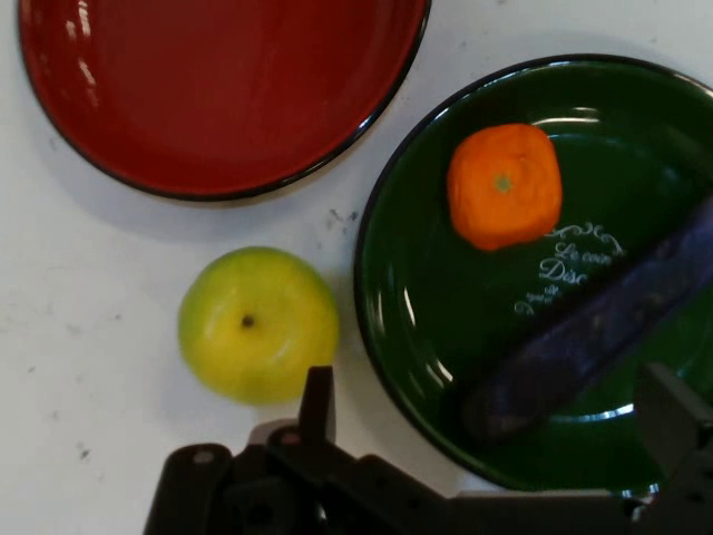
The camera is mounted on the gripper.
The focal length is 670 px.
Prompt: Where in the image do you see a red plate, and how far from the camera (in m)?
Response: (213, 89), 0.407 m

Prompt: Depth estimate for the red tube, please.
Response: Red tube not found

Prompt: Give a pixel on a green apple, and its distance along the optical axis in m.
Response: (257, 323), 0.325 m

